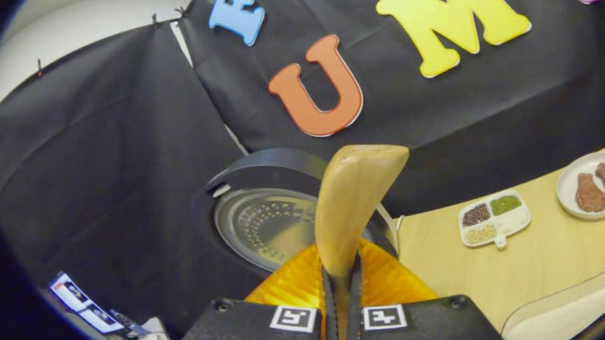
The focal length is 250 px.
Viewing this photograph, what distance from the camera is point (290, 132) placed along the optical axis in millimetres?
809

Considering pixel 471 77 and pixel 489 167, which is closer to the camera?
pixel 471 77

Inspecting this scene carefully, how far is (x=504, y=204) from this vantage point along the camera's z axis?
0.412 m

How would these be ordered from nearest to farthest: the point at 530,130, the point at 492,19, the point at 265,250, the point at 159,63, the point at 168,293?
the point at 265,250 → the point at 492,19 → the point at 530,130 → the point at 168,293 → the point at 159,63

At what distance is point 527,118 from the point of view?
40.8 cm

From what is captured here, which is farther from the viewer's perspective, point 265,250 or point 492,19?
point 492,19

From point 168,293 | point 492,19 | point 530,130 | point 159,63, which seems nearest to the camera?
point 492,19

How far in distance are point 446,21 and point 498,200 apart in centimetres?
53.4

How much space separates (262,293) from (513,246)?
484 mm

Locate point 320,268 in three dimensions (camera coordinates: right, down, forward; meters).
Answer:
(0.007, 0.055, 0.110)

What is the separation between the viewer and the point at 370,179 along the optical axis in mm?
88

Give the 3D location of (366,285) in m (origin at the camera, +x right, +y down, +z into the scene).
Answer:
(0.026, 0.058, 0.092)

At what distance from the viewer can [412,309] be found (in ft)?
0.210

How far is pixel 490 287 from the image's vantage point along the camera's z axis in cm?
27.8

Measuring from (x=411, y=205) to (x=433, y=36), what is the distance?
1.868ft

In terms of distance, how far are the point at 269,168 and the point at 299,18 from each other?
69.0 centimetres

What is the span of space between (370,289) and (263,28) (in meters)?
0.871

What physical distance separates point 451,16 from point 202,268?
1186 mm

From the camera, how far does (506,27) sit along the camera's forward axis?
33.1 centimetres

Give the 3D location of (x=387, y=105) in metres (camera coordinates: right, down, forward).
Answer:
(0.233, -0.198, 0.612)

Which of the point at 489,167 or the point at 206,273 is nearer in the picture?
the point at 489,167

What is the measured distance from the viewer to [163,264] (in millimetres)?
713

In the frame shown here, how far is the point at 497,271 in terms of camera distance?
29.6cm
